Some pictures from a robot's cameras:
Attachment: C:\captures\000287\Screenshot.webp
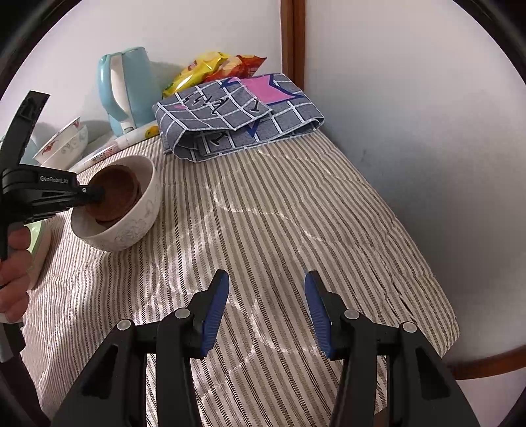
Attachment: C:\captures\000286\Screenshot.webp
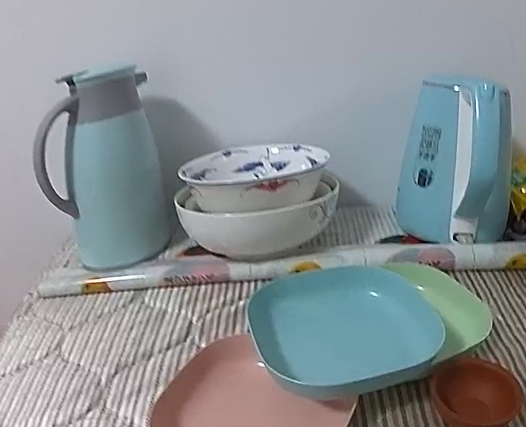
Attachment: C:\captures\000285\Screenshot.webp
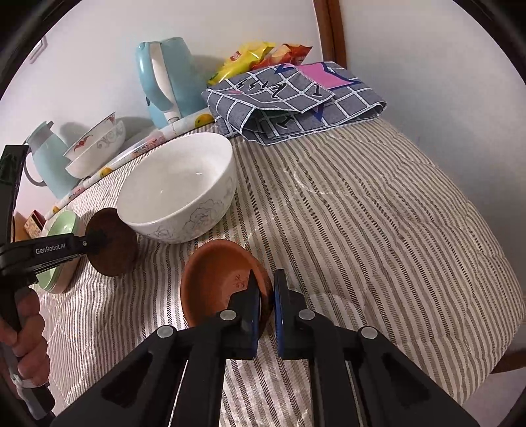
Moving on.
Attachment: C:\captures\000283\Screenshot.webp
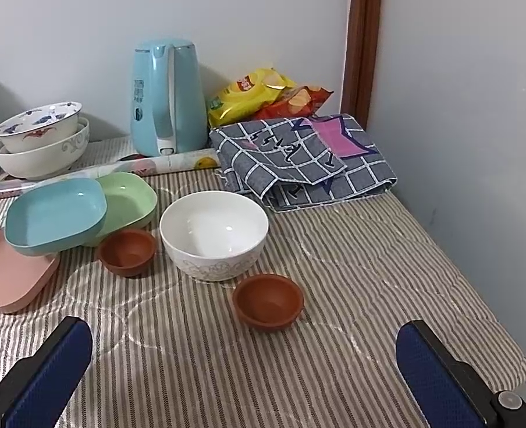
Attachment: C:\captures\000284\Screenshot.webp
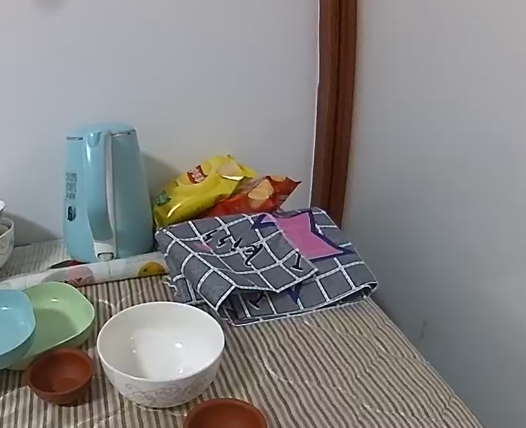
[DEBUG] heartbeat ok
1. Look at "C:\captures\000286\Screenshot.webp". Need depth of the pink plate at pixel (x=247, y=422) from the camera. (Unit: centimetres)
32.3 centimetres
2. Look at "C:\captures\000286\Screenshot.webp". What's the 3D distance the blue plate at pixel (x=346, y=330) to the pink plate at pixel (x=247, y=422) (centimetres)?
10.7 centimetres
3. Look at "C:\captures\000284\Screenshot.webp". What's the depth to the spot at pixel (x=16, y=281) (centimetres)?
51.8 centimetres
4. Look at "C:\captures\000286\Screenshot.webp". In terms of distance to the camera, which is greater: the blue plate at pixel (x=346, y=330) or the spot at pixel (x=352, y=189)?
the spot at pixel (x=352, y=189)
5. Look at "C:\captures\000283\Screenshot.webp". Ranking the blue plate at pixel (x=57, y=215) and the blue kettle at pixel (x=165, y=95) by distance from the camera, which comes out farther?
the blue kettle
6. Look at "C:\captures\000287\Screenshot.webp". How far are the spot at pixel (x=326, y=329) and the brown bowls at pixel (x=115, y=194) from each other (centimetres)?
23.5 centimetres
